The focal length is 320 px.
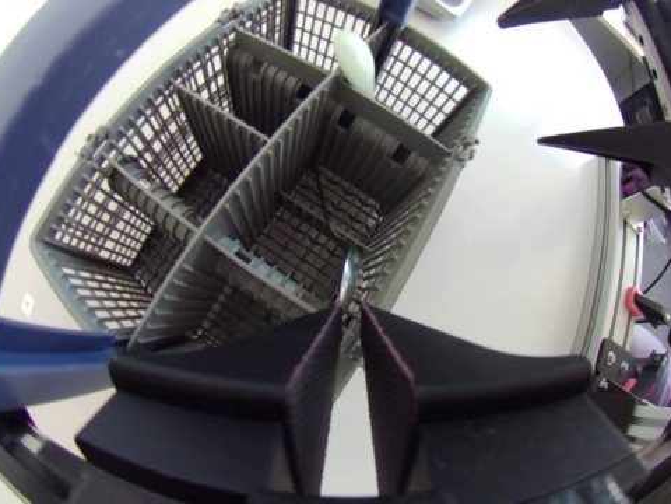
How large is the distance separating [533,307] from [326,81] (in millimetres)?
273

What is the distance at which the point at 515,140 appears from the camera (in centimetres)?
29.7

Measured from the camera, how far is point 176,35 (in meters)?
0.249

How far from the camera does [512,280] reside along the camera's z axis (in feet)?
0.870

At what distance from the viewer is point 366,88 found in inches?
5.97

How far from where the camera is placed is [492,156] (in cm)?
28.6

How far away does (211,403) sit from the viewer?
4.0cm

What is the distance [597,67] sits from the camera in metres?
0.402

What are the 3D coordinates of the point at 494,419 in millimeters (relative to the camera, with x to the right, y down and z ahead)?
(23, 25, 38)

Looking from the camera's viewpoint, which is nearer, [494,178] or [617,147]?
[617,147]

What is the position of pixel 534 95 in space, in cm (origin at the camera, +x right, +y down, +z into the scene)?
(26.5, -20.4, 32.3)

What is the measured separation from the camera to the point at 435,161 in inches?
6.54

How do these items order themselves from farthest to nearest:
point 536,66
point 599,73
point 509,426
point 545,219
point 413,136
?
point 599,73 > point 536,66 > point 545,219 > point 413,136 > point 509,426

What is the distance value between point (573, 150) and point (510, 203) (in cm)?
17.7

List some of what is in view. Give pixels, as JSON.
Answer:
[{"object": "metal utensil", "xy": [345, 277]}]

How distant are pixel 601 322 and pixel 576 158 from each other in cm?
21.8

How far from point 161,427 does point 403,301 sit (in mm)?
223

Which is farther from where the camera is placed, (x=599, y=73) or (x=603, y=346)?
(x=599, y=73)
